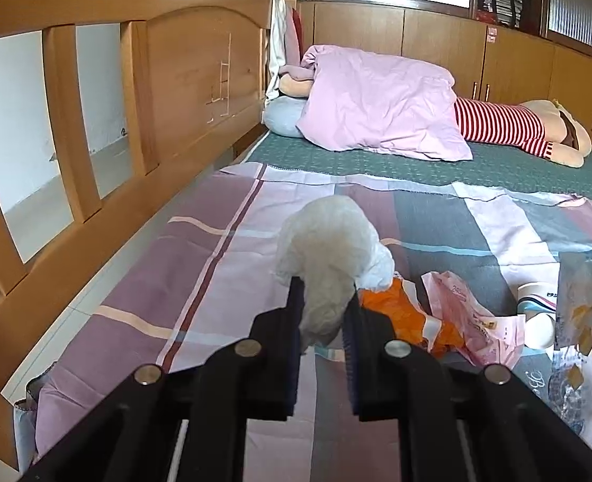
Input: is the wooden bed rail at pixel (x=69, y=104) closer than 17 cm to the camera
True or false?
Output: false
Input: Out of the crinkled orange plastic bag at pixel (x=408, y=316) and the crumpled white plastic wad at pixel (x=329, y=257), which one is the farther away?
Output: the crinkled orange plastic bag
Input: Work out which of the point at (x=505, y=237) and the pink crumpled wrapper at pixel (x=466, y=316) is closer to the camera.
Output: the pink crumpled wrapper at pixel (x=466, y=316)
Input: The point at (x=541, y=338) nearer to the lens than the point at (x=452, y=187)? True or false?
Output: true
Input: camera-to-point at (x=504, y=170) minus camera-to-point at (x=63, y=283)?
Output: around 44.7 cm
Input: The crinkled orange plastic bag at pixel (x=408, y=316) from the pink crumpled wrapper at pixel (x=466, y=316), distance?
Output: around 6.5 cm
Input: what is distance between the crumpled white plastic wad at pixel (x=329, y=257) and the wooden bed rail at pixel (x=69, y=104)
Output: around 33.4 cm
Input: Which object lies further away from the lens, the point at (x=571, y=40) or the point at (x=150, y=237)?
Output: the point at (x=571, y=40)
